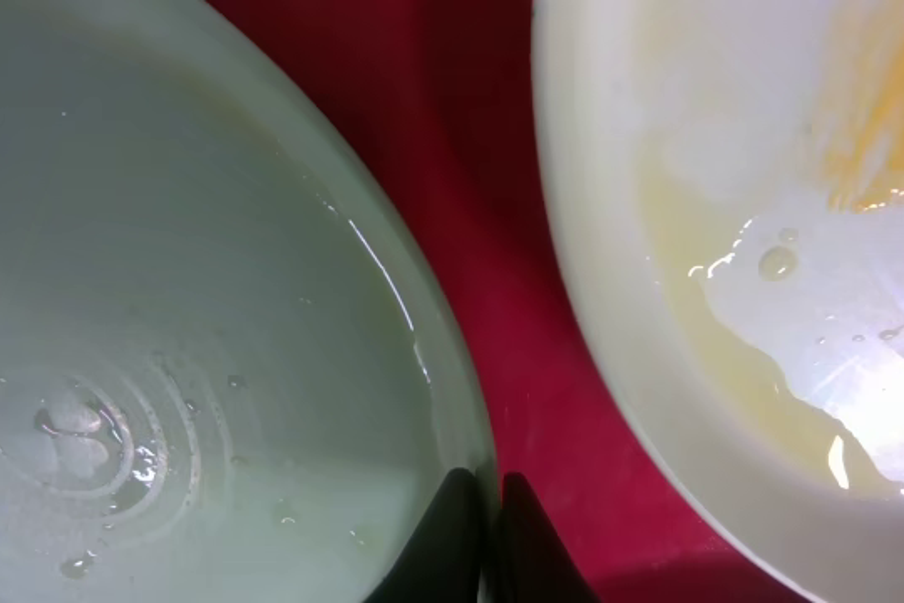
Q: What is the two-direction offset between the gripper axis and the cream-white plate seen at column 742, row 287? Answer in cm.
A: 4.3 centimeters to the right and 3.5 centimeters up
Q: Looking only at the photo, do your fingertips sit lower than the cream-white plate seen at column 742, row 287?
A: yes
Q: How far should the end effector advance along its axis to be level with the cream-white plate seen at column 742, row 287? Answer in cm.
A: 1.1 centimeters
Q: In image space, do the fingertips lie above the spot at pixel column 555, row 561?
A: yes
